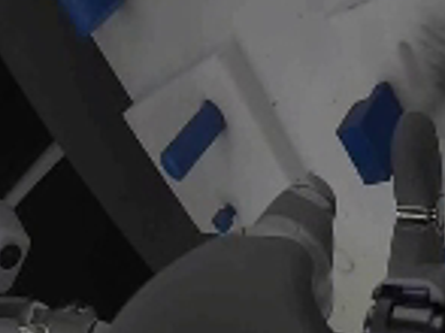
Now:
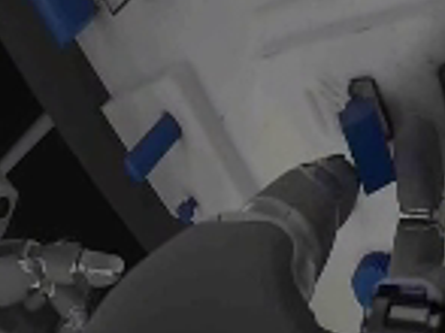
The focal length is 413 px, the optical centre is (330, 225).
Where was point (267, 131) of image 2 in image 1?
[336, 110]
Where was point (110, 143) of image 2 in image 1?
[135, 153]
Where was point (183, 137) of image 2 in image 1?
[226, 129]
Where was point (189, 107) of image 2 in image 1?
[237, 92]
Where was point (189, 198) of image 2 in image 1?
[226, 205]
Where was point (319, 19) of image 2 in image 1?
out of view
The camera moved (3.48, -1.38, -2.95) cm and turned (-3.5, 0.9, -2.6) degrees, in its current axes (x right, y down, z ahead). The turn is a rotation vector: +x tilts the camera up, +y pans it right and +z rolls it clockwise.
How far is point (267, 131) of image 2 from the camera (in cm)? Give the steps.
Match in image 1: (336, 110)
Lens distortion: too large to triangulate
Depth ≈ 21.3 cm
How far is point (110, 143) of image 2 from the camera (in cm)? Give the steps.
Match in image 1: (135, 153)
Lens distortion: too large to triangulate
Depth ≈ 45.2 cm
